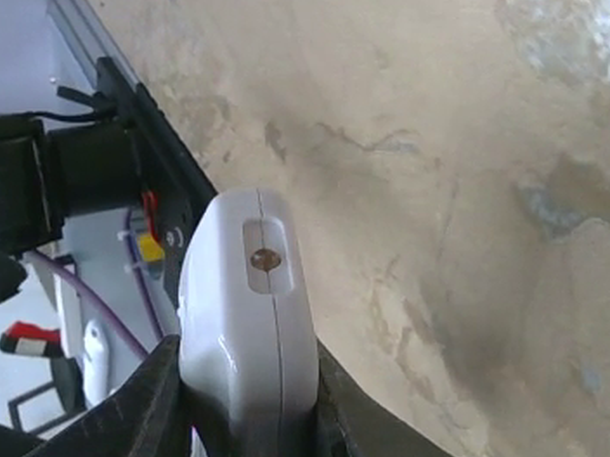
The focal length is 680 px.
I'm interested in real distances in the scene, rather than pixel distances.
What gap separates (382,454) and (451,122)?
15.6 cm

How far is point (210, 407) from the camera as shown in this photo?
0.348ft

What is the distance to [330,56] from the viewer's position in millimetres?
274

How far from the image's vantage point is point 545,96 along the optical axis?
0.619 ft

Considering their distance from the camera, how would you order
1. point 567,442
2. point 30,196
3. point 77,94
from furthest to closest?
point 77,94
point 30,196
point 567,442

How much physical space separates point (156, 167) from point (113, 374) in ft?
1.246

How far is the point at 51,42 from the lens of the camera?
0.703 m

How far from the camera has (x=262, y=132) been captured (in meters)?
0.338

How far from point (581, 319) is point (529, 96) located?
63mm

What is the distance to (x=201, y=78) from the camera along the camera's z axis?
390 millimetres

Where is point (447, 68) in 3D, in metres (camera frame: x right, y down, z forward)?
(0.044, -0.050, 0.218)

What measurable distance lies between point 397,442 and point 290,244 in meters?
0.042

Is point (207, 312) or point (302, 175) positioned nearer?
point (207, 312)

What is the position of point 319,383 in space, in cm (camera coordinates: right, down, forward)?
(0.2, 2.5, 11.1)

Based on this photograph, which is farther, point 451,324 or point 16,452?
point 451,324

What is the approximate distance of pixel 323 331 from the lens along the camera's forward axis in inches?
12.79

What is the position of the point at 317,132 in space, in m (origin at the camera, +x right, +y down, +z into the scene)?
(0.005, -0.040, 0.293)

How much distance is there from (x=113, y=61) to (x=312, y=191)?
0.291 m

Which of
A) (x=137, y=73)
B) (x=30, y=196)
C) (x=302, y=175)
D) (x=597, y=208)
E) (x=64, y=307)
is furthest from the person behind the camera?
(x=64, y=307)

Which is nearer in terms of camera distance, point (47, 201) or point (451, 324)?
point (451, 324)

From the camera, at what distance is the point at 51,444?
3.28 inches

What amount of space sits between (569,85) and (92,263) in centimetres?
62.6

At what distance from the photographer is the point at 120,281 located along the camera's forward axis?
631 millimetres
